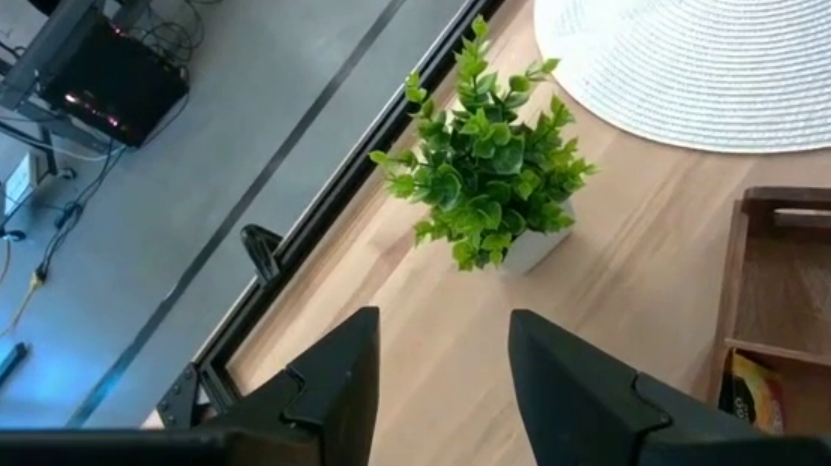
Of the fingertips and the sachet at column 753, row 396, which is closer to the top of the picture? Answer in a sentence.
The fingertips are closer to the top edge than the sachet at column 753, row 396.
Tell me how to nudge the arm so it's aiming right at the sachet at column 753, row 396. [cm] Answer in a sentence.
Adjust 14.7 cm to the right and 8.2 cm down.
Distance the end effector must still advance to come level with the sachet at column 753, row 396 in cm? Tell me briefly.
Around 8.7 cm to go.
